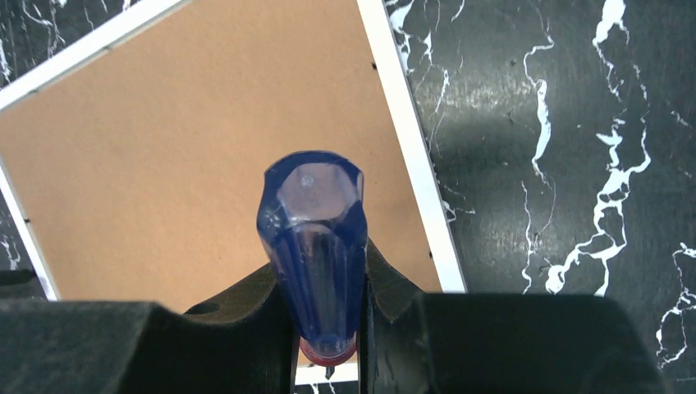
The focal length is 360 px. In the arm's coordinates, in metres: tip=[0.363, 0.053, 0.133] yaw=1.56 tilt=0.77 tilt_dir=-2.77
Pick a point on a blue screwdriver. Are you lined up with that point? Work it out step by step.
Blue screwdriver: pixel (310, 217)
Where the gripper would land if it went straight down: (388, 199)
Gap right in the picture ≈ 0.027 m (measured parallel to the ground, though from here the point appears left of the landing spot)
Gap up in the picture ≈ 0.028 m (measured parallel to the ground, though from here the point appears below the landing spot)
Picture right, in the arm's axes = (cos(yaw), sin(yaw)) = (cos(1.56), sin(1.56)) = (0.011, 1.000)
Picture up, in the arm's axes = (-sin(yaw), cos(yaw)) = (-1.000, 0.011)
Move = gap right × picture right + gap up × picture up = 0.027 × (0.011, 1.000) + 0.028 × (-1.000, 0.011) = (-0.028, 0.027) m
Goal = tip + move = (0.363, 0.053) + (-0.028, 0.027) = (0.335, 0.080) m
Length of the move = √((-0.028)² + 0.027²) = 0.039 m
Lined up (within 0.02 m)? 0.039 ≥ 0.02, so no
